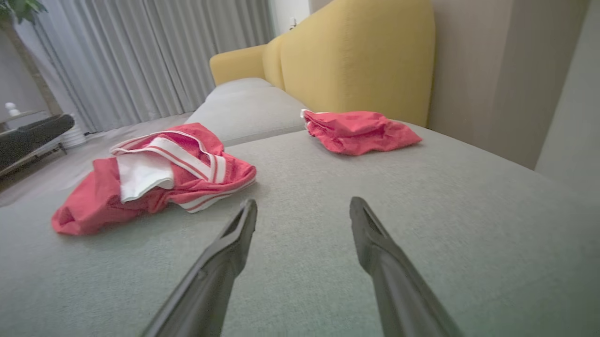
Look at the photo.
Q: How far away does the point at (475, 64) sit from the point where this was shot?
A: 0.59m from the camera.
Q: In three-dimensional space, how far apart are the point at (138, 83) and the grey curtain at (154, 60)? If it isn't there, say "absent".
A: About 0.41m.
